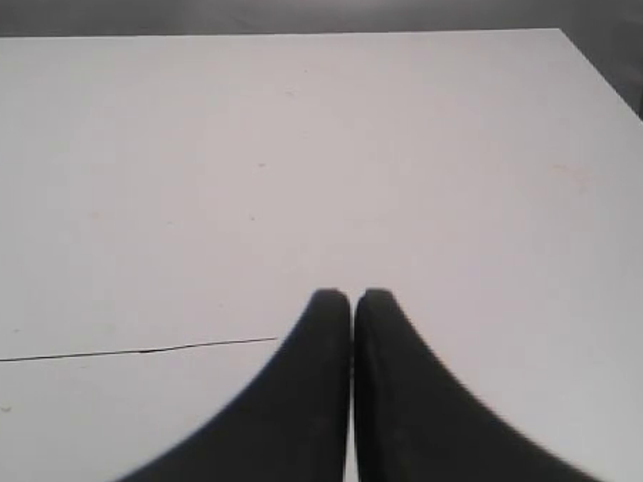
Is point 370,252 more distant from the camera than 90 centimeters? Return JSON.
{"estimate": false}
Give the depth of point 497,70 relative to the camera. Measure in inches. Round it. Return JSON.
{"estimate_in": 24}
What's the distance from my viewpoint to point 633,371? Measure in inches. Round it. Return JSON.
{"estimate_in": 13}
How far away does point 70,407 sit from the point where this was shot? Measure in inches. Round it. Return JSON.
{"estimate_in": 13}
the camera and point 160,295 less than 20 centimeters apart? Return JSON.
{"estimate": false}
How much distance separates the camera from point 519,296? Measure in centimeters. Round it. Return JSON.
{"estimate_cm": 38}
